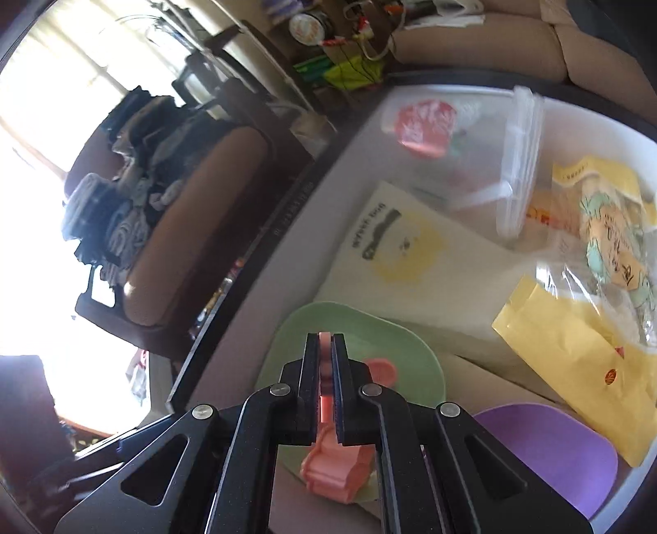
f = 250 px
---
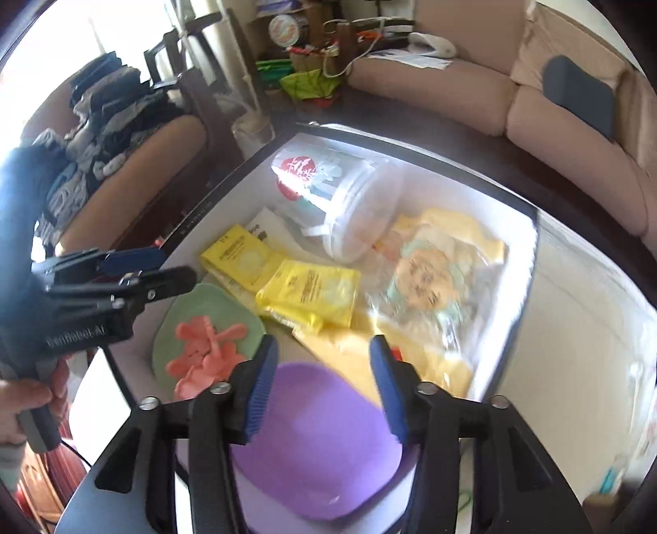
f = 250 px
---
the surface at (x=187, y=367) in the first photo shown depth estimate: 5.6 in.
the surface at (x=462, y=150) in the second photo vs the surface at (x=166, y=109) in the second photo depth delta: 4.9 in.
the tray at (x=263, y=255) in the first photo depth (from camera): 6.1 in.
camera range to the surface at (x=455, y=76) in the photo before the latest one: 5.2 in.
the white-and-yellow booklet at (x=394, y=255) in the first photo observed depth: 6.8 in.
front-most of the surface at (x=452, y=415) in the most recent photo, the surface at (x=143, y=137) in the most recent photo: The surface at (x=452, y=415) in the most recent photo.
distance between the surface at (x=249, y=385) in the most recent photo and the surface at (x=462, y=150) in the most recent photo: 33.6 in.
